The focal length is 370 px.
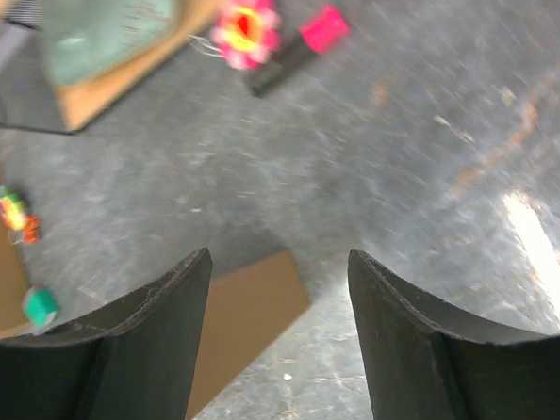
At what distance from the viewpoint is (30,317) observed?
56.8cm

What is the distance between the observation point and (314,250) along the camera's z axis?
1.164ft

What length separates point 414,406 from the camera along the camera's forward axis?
0.251 ft

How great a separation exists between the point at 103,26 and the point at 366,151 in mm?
340

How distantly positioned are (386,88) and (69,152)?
438 millimetres

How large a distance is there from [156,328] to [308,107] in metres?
0.29

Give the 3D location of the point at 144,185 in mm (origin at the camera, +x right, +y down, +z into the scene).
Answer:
(-166, -30, 453)

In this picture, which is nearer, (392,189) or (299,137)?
(392,189)

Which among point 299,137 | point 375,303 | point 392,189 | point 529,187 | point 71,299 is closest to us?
point 375,303

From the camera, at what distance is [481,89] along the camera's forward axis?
27.8 cm

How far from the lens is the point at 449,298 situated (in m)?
0.30

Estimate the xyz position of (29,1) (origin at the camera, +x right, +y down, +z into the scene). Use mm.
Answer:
(-319, -266, 465)

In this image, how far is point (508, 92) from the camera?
0.27 m

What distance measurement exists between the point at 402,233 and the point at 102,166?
1.273 feet

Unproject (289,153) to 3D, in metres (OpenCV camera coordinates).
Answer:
(0.010, -0.055, 0.357)

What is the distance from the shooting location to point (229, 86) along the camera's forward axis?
38.2 cm

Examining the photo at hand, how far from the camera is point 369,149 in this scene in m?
0.32

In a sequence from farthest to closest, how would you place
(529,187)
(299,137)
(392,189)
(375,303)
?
(299,137) > (392,189) > (529,187) > (375,303)

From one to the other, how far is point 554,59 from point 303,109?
19.6 centimetres

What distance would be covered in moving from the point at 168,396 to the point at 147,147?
393 mm

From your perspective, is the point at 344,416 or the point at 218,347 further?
the point at 344,416

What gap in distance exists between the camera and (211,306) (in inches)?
9.85

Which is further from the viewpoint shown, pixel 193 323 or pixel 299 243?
pixel 299 243
